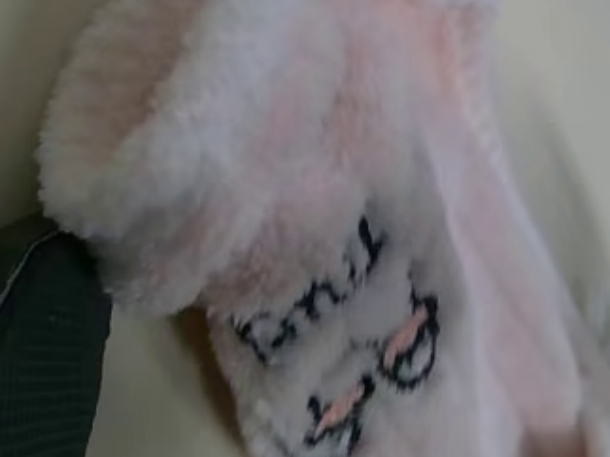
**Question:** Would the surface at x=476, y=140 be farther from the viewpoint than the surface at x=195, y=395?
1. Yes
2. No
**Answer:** 1

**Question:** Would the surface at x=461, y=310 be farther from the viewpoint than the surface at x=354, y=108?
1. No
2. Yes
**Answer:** 2

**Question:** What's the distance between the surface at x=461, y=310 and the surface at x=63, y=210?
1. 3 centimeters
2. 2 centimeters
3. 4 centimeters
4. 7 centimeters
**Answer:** 4

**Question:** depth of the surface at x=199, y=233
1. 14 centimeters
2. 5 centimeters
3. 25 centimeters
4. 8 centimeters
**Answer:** 4

